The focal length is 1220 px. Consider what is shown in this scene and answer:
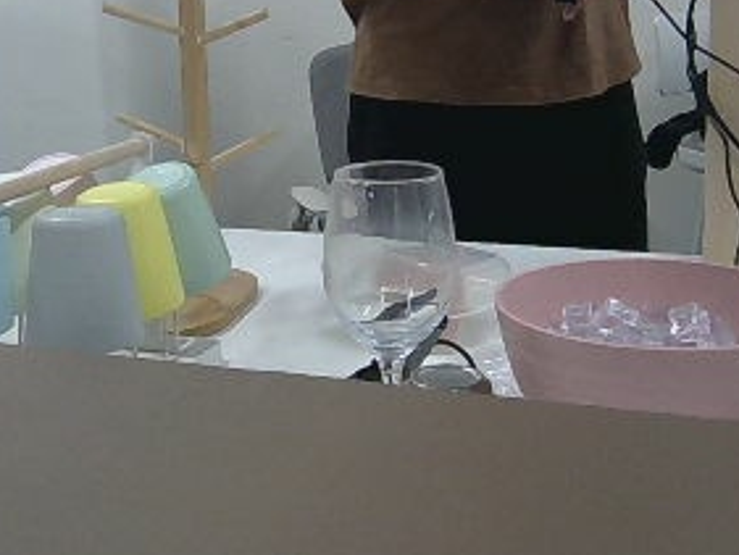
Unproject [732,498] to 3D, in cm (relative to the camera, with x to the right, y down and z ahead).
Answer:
(14.1, 8.6, 49.3)

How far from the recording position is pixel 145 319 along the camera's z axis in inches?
32.48

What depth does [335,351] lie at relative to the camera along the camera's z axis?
98.9 centimetres

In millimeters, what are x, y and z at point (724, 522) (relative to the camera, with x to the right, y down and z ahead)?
(133, 91, 475)

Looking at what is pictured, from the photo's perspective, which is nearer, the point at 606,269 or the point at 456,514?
the point at 456,514

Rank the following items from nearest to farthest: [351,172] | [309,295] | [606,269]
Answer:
1. [351,172]
2. [606,269]
3. [309,295]

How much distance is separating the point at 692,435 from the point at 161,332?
44.4 centimetres

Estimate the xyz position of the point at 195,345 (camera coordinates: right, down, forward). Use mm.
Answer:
(-137, 54, 965)

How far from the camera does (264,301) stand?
112.9 centimetres

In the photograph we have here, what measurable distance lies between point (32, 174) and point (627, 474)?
467 millimetres

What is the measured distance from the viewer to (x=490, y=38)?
4.860 feet

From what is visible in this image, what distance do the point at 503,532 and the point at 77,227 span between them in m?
0.375

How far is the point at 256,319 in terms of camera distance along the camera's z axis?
106.8cm

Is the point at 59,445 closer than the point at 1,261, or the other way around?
the point at 59,445

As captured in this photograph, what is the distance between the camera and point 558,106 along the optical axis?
151.5cm

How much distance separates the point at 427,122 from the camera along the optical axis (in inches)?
60.81

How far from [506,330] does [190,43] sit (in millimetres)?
491

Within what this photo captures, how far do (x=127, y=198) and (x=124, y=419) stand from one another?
26.0cm

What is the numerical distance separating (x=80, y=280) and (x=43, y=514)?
0.272 metres

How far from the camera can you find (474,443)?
55.2cm

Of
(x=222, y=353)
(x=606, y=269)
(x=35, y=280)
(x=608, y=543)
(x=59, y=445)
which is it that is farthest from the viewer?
(x=222, y=353)

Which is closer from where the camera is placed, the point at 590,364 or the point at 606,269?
the point at 590,364

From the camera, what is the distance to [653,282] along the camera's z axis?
858 millimetres
